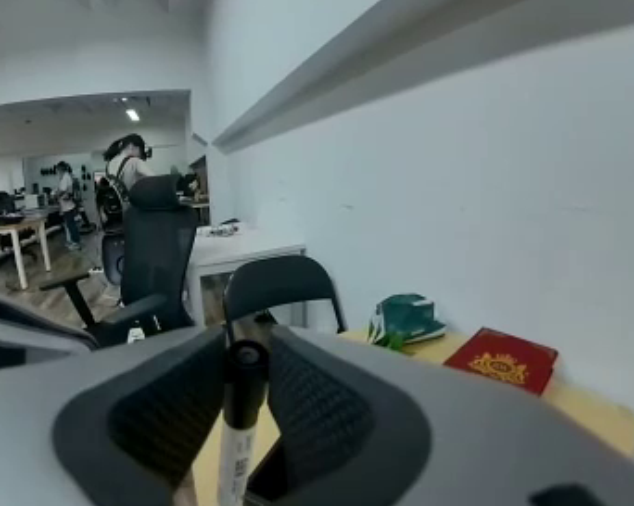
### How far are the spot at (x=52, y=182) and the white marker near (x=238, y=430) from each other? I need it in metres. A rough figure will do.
5.74 m.

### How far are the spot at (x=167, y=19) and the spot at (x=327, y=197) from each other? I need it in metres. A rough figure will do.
3.25 m.

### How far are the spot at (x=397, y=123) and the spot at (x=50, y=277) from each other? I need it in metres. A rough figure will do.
4.18 m.

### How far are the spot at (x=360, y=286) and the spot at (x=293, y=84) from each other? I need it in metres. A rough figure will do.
0.85 m.

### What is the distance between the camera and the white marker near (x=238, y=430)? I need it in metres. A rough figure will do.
0.12 m.

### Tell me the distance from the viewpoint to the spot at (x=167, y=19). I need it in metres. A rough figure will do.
2.26 m.

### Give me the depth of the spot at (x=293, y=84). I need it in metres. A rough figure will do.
1.02 m.

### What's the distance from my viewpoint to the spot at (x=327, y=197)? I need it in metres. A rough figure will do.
1.16 m.

